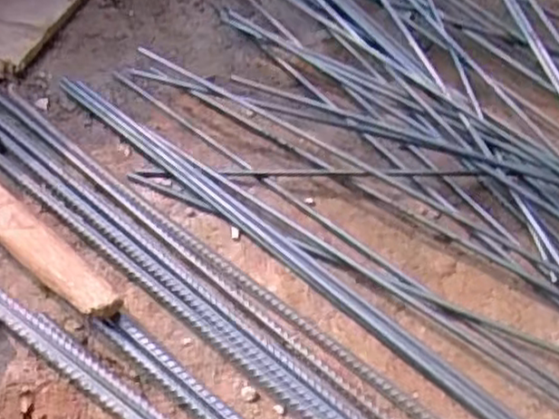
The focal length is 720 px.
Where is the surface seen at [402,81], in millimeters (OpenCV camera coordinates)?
(127, -133, 751)

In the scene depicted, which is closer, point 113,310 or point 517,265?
point 113,310

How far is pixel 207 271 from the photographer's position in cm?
61.7

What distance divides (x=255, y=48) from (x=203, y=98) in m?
0.10

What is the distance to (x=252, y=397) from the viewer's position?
567 millimetres

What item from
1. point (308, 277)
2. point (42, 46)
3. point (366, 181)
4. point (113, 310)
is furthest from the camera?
point (42, 46)

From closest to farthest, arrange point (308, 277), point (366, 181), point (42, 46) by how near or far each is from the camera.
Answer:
1. point (308, 277)
2. point (366, 181)
3. point (42, 46)

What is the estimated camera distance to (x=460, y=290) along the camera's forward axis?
635 millimetres

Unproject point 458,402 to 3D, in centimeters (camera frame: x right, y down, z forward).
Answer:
(14.0, 15.0, 57.1)

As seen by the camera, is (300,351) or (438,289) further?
(438,289)

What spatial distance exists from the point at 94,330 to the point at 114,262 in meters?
0.06

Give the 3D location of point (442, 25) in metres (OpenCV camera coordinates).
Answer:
(0.178, -0.201, 0.795)

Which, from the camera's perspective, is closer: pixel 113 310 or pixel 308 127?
pixel 113 310

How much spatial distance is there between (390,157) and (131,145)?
25.3 cm

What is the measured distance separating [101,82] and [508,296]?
0.45 meters

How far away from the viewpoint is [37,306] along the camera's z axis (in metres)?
0.60

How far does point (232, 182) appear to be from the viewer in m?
0.69

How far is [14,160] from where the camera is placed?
670mm

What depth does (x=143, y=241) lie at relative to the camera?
2.064ft

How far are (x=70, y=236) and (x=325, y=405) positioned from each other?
10.47 inches

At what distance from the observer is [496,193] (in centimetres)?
67.6

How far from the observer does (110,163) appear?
26.96 inches

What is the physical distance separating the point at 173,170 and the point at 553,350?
372 millimetres
